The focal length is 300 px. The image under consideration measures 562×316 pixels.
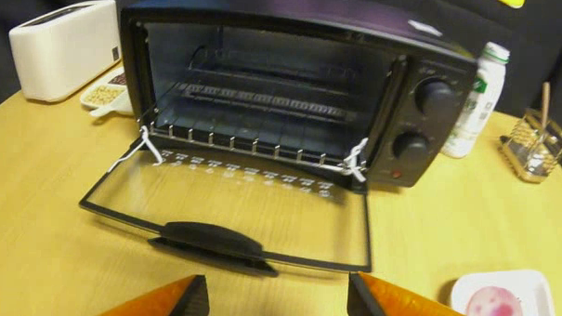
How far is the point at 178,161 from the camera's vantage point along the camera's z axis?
1.133 feet

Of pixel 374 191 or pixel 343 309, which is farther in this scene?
pixel 374 191

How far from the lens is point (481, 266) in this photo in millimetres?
263

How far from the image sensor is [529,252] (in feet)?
0.909

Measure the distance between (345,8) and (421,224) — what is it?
0.285 m

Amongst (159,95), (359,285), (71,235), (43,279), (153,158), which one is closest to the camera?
(359,285)

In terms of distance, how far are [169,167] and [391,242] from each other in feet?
0.858

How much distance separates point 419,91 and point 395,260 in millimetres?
186

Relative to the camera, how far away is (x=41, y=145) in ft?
1.097

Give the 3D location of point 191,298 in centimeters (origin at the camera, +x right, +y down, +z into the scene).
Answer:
(-4.0, 7.2, 11.8)

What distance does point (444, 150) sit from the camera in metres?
0.436

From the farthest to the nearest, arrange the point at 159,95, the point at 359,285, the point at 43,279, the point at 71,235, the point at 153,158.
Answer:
the point at 153,158, the point at 159,95, the point at 71,235, the point at 43,279, the point at 359,285

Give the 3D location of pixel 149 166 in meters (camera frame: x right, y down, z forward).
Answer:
(-0.154, 0.012, 0.332)

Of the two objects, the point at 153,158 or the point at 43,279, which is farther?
the point at 153,158

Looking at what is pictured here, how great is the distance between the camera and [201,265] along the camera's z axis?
0.801ft

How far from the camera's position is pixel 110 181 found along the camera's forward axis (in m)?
0.305

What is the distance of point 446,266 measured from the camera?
10.39 inches

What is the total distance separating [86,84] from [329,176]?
46.8 cm

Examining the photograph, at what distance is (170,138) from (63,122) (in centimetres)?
23.2

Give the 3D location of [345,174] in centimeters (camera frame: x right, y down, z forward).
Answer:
(6.6, 1.9, 30.9)

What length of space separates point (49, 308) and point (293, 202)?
10.84 inches

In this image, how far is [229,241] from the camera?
22.6cm

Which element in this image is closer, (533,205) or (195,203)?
(195,203)
